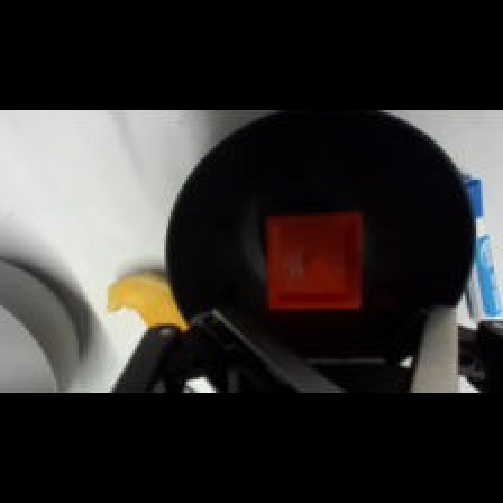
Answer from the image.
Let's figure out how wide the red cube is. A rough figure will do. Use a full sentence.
The true width of the red cube is 6 centimeters.

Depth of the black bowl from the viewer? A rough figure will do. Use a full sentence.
Seen from the camera, the black bowl lies at a depth of 18 centimeters.

